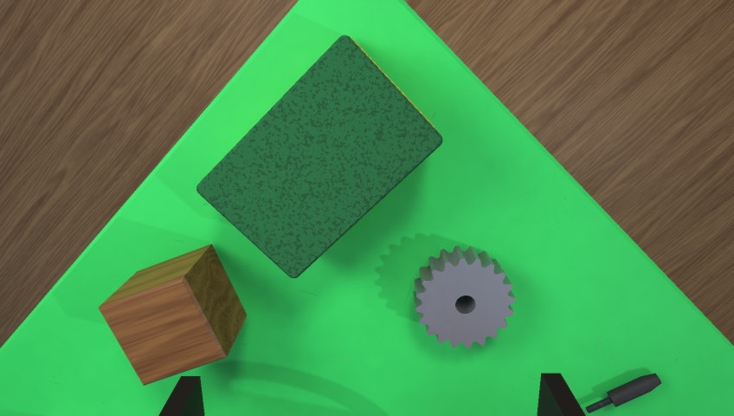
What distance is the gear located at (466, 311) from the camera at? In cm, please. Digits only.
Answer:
25.4
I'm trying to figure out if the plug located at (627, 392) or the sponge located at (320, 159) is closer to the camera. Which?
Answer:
sponge
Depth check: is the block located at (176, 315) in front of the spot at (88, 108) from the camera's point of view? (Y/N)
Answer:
Y.
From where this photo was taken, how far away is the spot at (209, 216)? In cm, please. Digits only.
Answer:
25.8
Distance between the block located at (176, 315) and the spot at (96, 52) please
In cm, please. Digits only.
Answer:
92.8
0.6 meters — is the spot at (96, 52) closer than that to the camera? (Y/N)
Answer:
N.
